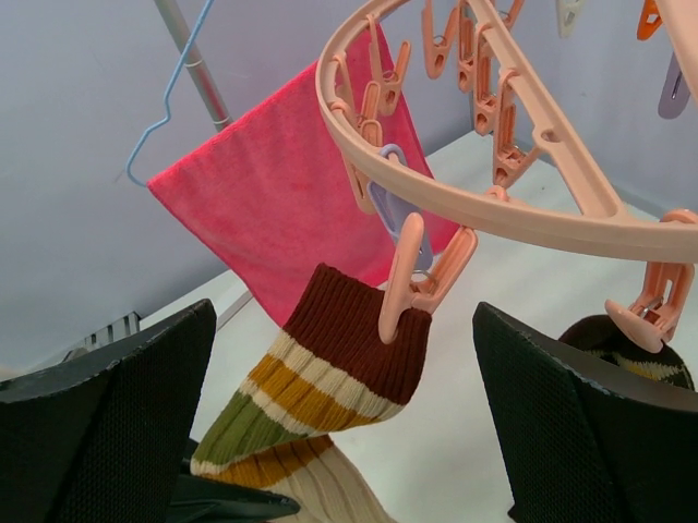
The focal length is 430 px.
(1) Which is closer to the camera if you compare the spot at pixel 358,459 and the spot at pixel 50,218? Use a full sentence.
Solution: In this photo, of the spot at pixel 358,459 and the spot at pixel 50,218, the one closer to the camera is the spot at pixel 358,459.
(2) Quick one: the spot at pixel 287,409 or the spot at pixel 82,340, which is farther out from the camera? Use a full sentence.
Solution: Looking at the spot at pixel 82,340 and the spot at pixel 287,409, the one further back is the spot at pixel 82,340.
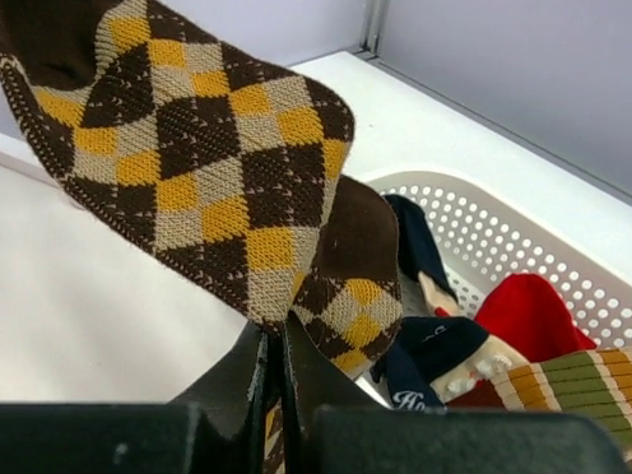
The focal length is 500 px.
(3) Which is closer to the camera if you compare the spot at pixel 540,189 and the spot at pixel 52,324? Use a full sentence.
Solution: In this photo, of the spot at pixel 540,189 and the spot at pixel 52,324, the one closer to the camera is the spot at pixel 52,324.
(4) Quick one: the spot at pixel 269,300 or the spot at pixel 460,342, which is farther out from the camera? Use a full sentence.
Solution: Looking at the spot at pixel 460,342 and the spot at pixel 269,300, the one further back is the spot at pixel 460,342.
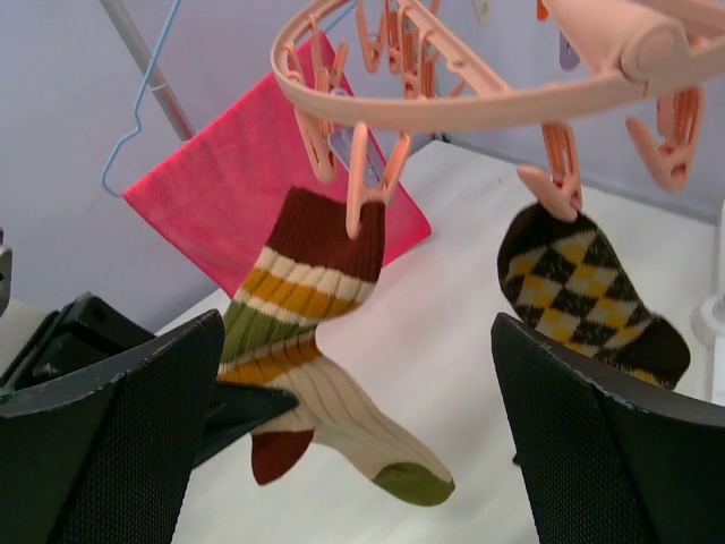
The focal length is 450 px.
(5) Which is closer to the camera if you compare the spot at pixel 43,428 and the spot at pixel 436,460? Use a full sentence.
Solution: In this photo, of the spot at pixel 43,428 and the spot at pixel 436,460, the one closer to the camera is the spot at pixel 43,428.
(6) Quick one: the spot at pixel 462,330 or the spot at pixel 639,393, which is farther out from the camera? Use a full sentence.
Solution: Looking at the spot at pixel 639,393 and the spot at pixel 462,330, the one further back is the spot at pixel 462,330.
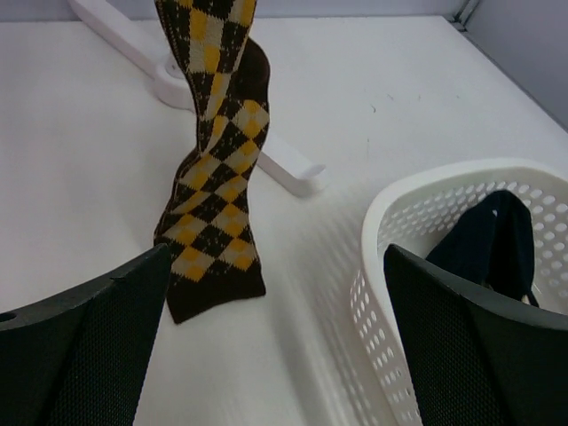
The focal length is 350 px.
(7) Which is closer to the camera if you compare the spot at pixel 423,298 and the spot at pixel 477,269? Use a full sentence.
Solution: In this photo, of the spot at pixel 423,298 and the spot at pixel 477,269, the one closer to the camera is the spot at pixel 423,298.
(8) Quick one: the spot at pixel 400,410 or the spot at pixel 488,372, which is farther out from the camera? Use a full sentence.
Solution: Looking at the spot at pixel 488,372 and the spot at pixel 400,410, the one further back is the spot at pixel 400,410.
